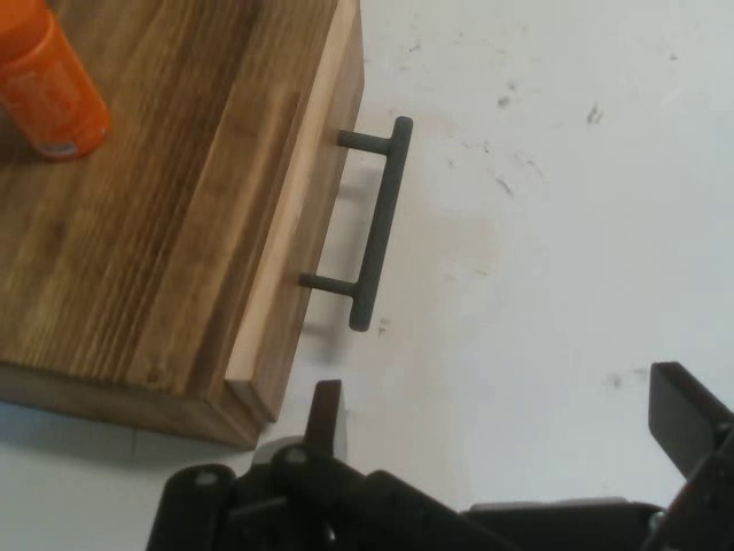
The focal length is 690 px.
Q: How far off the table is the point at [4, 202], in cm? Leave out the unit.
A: 13.3
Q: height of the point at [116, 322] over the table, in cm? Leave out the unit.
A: 13.3
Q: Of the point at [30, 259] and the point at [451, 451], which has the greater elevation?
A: point at [30, 259]
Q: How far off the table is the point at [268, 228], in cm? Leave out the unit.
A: 12.6
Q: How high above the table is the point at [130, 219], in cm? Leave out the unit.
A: 13.4
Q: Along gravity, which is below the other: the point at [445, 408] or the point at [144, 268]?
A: point at [445, 408]
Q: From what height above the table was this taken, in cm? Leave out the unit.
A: 50.9
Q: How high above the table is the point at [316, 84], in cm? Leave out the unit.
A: 13.0
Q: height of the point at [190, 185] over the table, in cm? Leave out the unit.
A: 13.5
